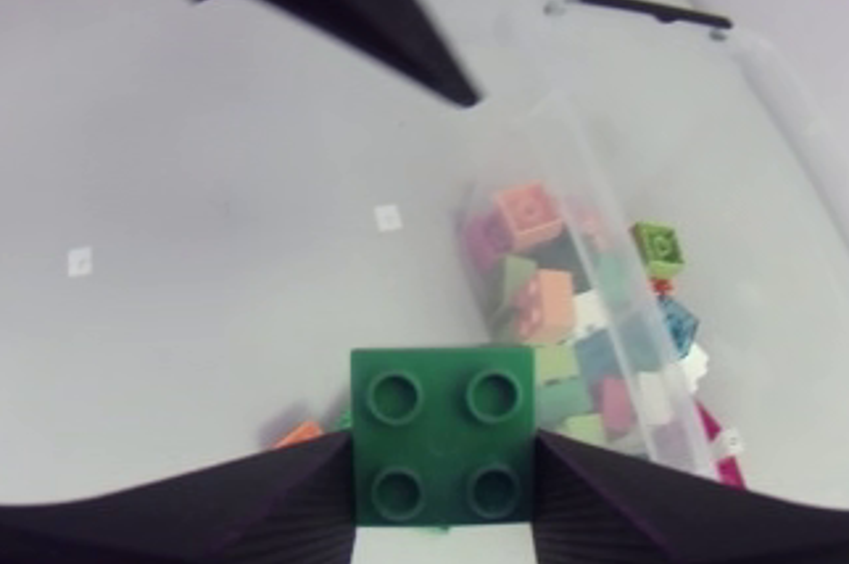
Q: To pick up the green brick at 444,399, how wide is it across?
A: About 30 millimeters.
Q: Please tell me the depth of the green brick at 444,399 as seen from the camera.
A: About 97 millimeters.
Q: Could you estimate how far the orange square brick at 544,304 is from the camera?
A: About 279 millimeters.
